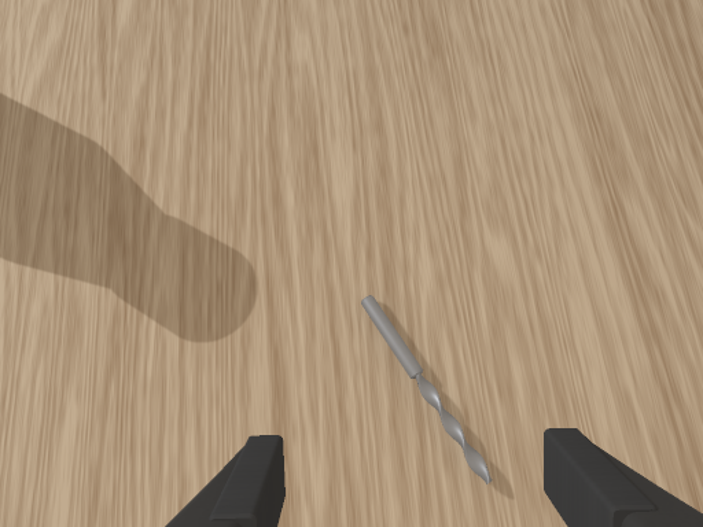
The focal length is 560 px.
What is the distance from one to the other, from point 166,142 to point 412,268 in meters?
0.113

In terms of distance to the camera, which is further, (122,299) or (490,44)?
(490,44)

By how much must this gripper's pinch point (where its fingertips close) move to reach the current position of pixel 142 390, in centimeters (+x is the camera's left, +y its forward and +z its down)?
(8.6, 7.4, 0.1)

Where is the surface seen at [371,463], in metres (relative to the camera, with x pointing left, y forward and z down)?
(-0.006, 0.179, 0.064)

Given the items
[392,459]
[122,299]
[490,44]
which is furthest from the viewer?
[490,44]

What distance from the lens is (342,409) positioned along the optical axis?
0.609 feet

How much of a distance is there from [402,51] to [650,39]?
98mm

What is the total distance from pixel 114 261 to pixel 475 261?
134mm

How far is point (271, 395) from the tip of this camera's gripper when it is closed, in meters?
0.080

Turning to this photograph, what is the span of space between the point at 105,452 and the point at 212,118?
132 mm

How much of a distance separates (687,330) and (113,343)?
197mm

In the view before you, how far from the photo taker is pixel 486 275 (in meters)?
0.197

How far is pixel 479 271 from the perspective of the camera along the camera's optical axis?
0.648 ft

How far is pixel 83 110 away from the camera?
23.6 cm

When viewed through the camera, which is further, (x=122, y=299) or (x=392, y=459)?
(x=122, y=299)

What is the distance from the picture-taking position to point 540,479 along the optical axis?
17.3 cm

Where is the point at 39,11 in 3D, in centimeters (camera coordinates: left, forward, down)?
(14.4, 25.7, -11.6)

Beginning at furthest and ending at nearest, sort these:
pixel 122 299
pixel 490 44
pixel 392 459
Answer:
1. pixel 490 44
2. pixel 122 299
3. pixel 392 459

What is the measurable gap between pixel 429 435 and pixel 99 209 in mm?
151

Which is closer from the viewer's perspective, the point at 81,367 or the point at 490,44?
the point at 81,367

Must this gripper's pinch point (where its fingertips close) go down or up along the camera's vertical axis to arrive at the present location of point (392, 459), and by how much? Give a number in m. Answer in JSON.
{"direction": "down", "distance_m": 0.020}

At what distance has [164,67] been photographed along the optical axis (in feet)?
0.788

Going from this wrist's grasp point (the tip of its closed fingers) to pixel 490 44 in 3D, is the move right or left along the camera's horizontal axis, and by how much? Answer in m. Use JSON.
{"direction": "right", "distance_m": 0.044}

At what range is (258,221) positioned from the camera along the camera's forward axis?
0.212 m

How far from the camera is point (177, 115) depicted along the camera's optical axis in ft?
0.758

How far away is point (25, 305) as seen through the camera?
209 mm

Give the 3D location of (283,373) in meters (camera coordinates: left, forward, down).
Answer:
(0.023, 0.192, 0.038)
